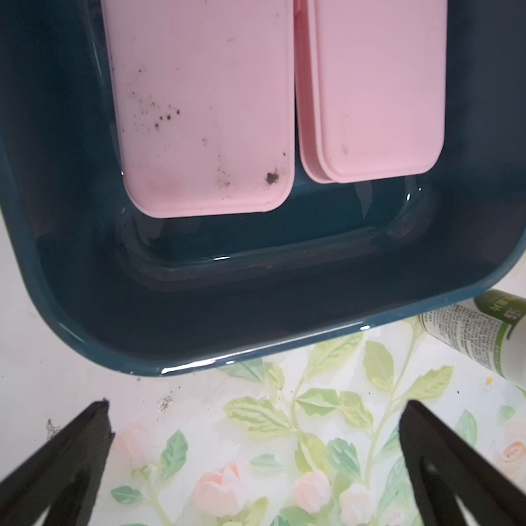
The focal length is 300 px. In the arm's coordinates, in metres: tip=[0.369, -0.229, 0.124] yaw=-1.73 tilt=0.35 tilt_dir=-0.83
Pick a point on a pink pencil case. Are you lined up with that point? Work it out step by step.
Pink pencil case: at (201, 51)
Going straight down, the gripper lands at: (239, 354)
Offset right in the picture ≈ -0.010 m
Offset up in the picture ≈ 0.128 m
Picture right, in the arm's axes = (cos(yaw), sin(yaw)) = (cos(-1.73), sin(-1.73)) = (-0.159, -0.987)
Picture up, in the arm's axes = (-sin(yaw), cos(yaw)) = (0.987, -0.159)
Move = offset right × picture right + offset up × picture up = -0.010 × (-0.159, -0.987) + 0.128 × (0.987, -0.159) = (0.128, -0.010) m
New position = tip + move = (0.369, -0.229) + (0.128, -0.010) = (0.497, -0.239) m
Length of the move = √(0.128² + (-0.010)²) = 0.128 m
Lined up (within 0.02 m)? 0.128 ≥ 0.02, so no
